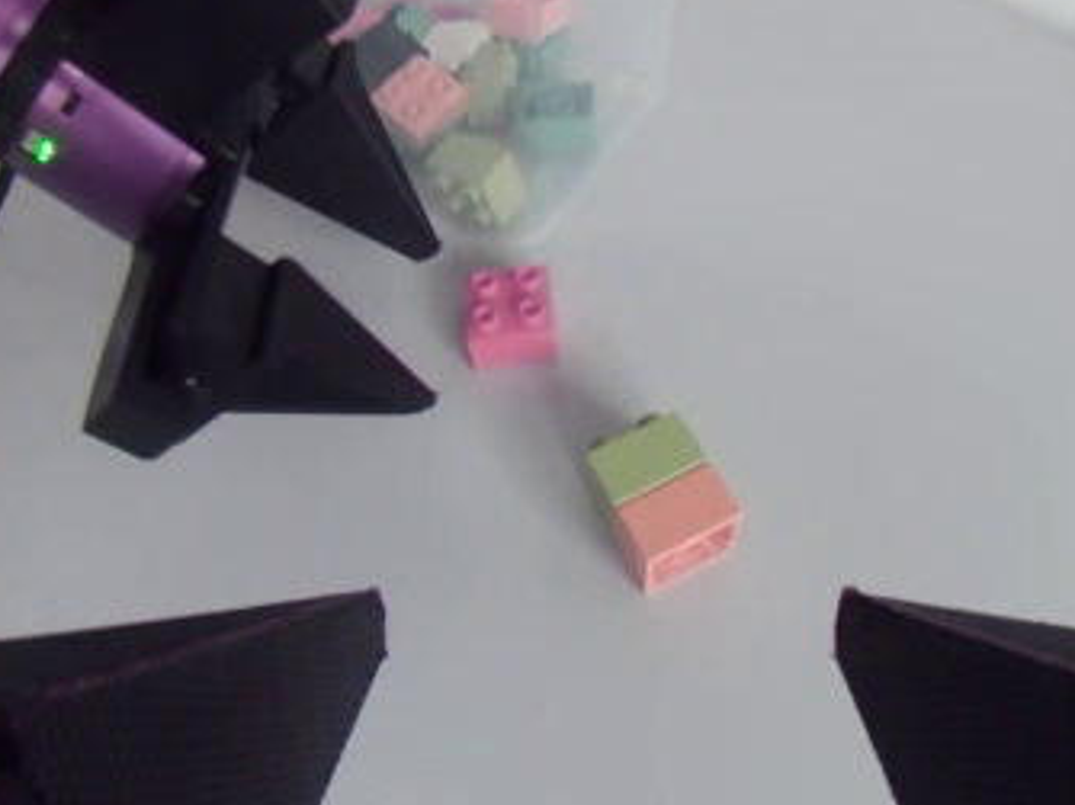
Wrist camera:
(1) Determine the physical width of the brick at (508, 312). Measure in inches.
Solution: 1.2 inches
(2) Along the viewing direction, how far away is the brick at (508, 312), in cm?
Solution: 25.4 centimeters
